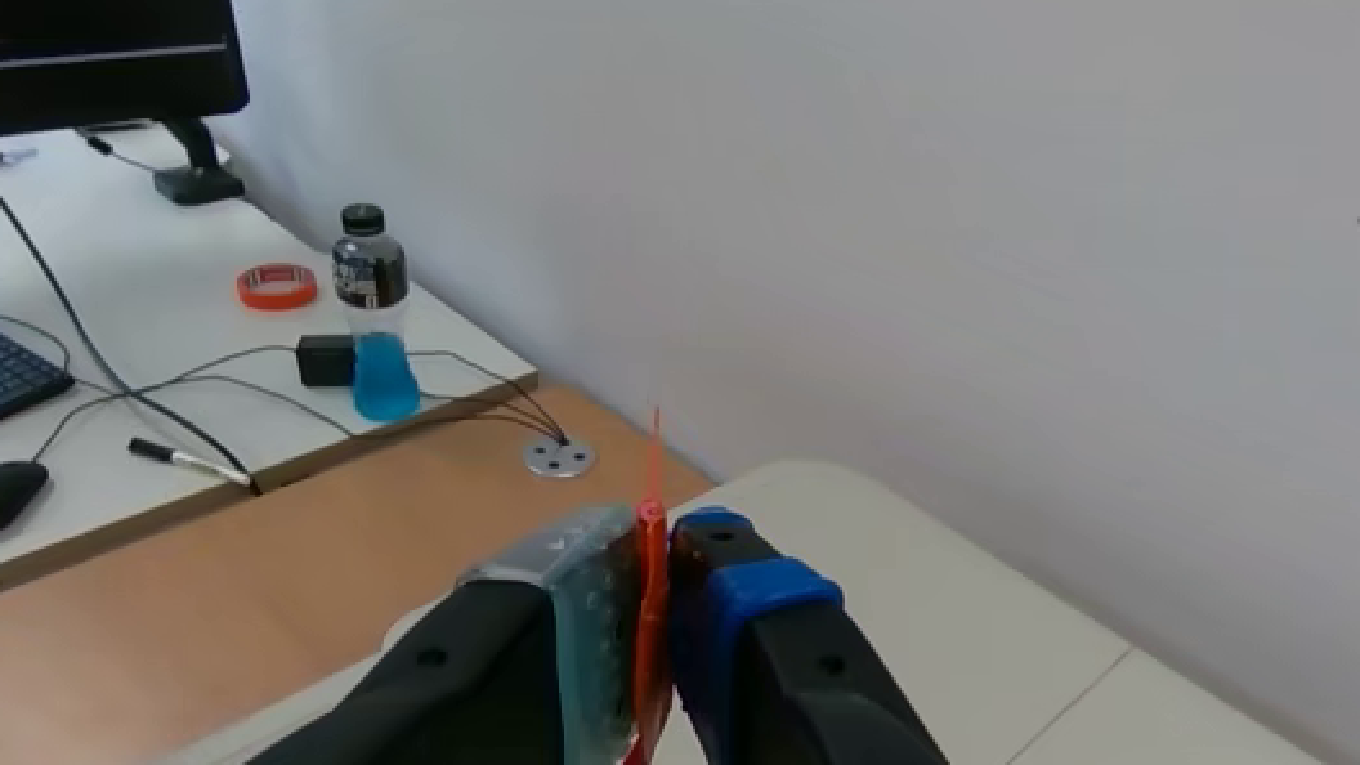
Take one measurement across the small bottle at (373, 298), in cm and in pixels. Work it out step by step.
True size ≈ 23.3 cm
Endpoints: (364, 204), (386, 421)
Size in the image = √((386 - 364)² + (421 - 204)²) = 218 px
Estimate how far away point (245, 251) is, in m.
1.367
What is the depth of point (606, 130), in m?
0.977
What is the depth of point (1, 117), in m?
1.131
